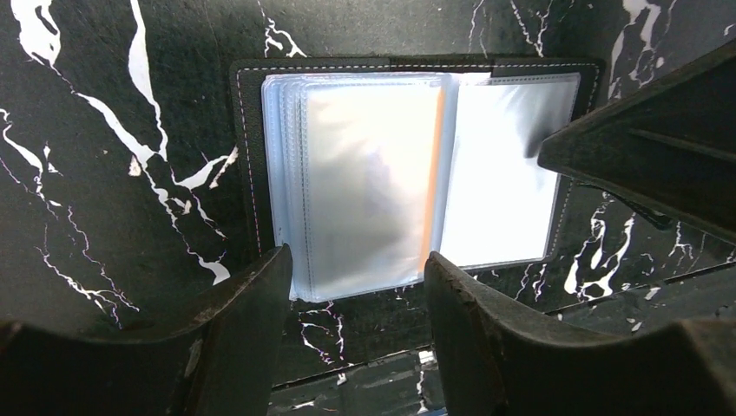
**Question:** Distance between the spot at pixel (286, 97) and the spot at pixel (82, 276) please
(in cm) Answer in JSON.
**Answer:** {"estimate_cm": 11.4}

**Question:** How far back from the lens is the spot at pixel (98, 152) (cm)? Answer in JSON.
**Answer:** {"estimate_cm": 13.3}

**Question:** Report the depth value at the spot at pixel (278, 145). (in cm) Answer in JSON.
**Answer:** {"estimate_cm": 13.9}

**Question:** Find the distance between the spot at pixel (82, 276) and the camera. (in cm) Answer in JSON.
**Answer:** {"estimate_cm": 15.3}

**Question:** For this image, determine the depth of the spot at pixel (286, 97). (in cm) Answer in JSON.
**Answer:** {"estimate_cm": 13.1}

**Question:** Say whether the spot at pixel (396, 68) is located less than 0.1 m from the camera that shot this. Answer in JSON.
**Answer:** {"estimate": false}

